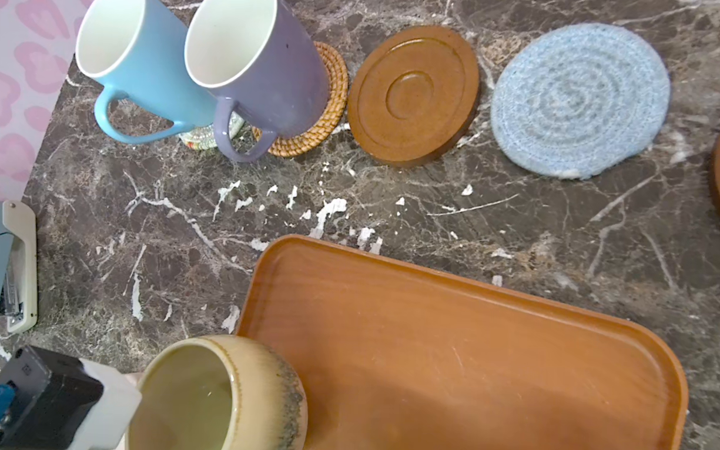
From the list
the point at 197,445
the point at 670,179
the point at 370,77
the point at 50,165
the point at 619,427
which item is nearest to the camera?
the point at 619,427

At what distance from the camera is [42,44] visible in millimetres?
623

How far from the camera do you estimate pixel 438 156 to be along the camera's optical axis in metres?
0.311

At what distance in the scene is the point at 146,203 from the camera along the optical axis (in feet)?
1.469

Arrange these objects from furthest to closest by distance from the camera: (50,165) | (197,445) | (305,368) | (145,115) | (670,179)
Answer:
(50,165) > (145,115) > (305,368) > (197,445) > (670,179)

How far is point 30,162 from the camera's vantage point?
627mm

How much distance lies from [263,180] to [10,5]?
0.494 m

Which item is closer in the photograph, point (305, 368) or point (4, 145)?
point (305, 368)

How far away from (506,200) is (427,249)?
65mm

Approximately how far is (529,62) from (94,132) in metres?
0.511

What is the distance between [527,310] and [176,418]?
0.797ft

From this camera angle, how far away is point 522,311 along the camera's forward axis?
25.2 centimetres

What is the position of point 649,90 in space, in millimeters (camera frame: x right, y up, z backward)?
(184, 79, -255)

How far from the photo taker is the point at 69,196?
514mm

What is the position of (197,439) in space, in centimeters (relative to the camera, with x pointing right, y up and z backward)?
(-11.3, -14.0, -26.6)

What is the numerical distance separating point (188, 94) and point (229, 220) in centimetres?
11.1

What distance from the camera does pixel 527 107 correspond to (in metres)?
0.286

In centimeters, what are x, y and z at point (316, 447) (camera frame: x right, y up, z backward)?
(-3.3, -15.9, -28.7)

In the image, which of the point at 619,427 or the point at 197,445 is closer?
the point at 619,427

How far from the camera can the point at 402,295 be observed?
290 millimetres

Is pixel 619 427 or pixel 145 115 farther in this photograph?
pixel 145 115

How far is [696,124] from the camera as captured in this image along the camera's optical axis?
0.245m

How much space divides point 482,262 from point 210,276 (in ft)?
0.832
